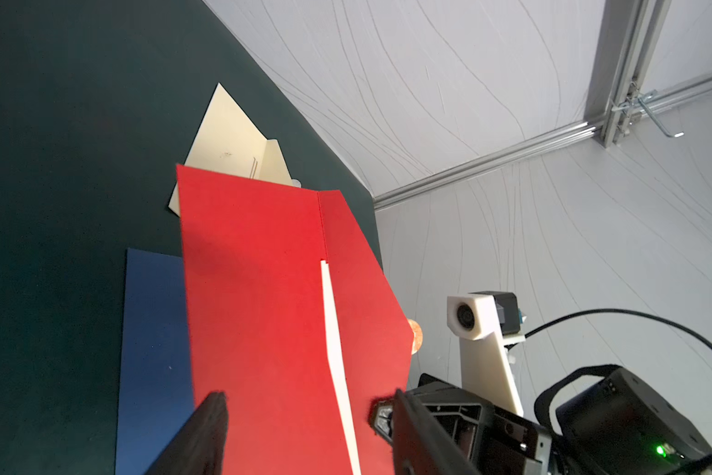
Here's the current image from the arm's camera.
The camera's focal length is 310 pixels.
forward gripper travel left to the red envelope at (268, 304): 7.1 cm.
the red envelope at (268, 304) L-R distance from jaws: Left 2.4 cm.
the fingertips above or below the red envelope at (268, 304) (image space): Below.
